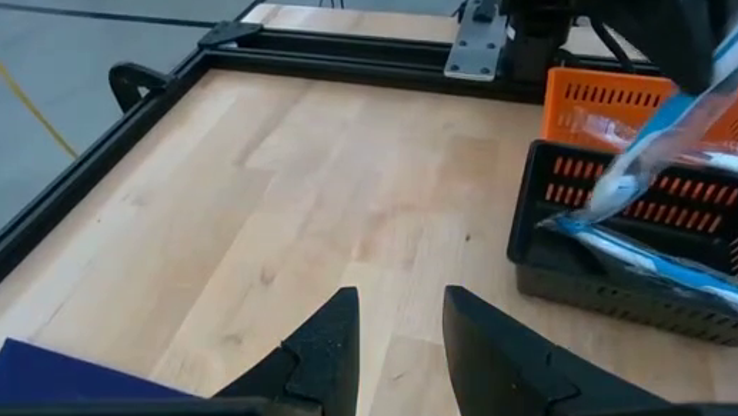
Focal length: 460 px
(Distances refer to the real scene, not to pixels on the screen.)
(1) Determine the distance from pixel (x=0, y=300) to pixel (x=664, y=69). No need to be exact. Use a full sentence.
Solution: The actual distance between pixel (x=0, y=300) and pixel (x=664, y=69) is close to 43 centimetres.
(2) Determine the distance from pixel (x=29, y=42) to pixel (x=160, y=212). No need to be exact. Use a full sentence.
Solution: The actual distance between pixel (x=29, y=42) and pixel (x=160, y=212) is close to 298 centimetres.
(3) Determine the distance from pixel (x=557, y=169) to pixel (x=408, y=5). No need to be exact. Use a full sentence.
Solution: The actual distance between pixel (x=557, y=169) and pixel (x=408, y=5) is close to 257 centimetres.
